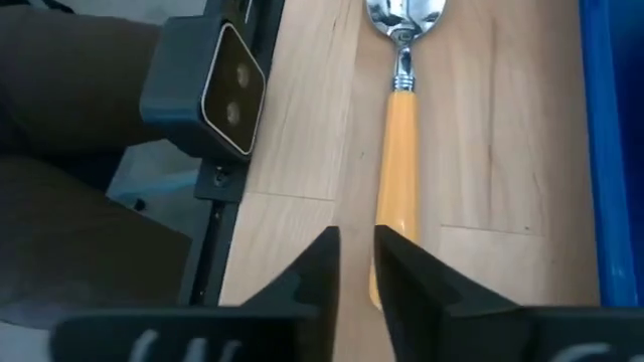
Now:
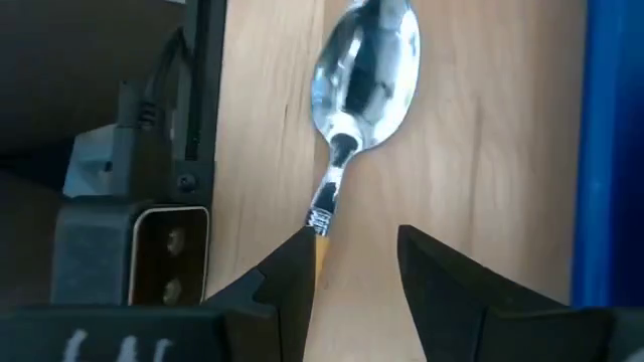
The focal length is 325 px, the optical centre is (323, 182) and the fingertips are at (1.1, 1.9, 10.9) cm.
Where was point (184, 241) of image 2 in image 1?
[248, 79]
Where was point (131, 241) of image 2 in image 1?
[217, 40]
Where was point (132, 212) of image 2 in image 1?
[220, 18]
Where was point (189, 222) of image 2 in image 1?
[252, 67]
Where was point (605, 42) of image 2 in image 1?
out of view
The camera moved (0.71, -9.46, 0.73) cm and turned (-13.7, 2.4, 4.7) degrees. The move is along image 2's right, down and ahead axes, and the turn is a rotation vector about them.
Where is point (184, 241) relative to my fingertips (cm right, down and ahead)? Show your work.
Same point in image 1: (248, 79)
Lens distortion: small
Corrected for the turn = (248, 79) rotated by (13.7, -2.4, -4.7) degrees = (211, -9)
Parallax in y = -9 - 241 = -250 px
Pixels from centre = -9 - 182 = -191 px
Depth = (focal length · move down - pixels from centre · move ahead) / parallax = (325 · (-9.46) - (-191) · 0.73) / (-250) = (-3074.5 - (-139.43)) / (-250) = -2935.07 / (-250) = 11.7 cm
Right of the camera = (x - centre x) · depth / focal length = (184 - 323) · 11.7 / 325 = -5.0 cm
Down from the camera = (y - centre y) · depth / focal length = (241 - 182) · 11.7 / 325 = 2.1 cm
Offset = (right, down, depth) - fingertips = (-5.0, 2.1, 11.7) - (1.1, 1.9, 10.9) = (-6.1, 0.2, 0.8) cm
Between the fingers? no
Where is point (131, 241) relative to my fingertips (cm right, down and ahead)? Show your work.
Same point in image 1: (217, 40)
Lens distortion: small
Corrected for the turn = (217, 40) rotated by (13.7, -2.4, -4.7) degrees = (168, -57)
Parallax in y = -57 - 241 = -298 px
Pixels from centre = -57 - 182 = -239 px
Depth = (focal length · move down - pixels from centre · move ahead) / parallax = (325 · (-9.46) - (-239) · 0.73) / (-298) = (-3074.5 - (-174.47)) / (-298) = -2900.03 / (-298) = 9.7 cm
Right of the camera = (x - centre x) · depth / focal length = (131 - 323) · 9.7 / 325 = -5.7 cm
Down from the camera = (y - centre y) · depth / focal length = (241 - 182) · 9.7 / 325 = 1.8 cm
Offset = (right, down, depth) - fingertips = (-5.7, 1.8, 9.7) - (1.1, 1.9, 10.9) = (-6.8, -0.1, -1.2) cm
Between the fingers? no
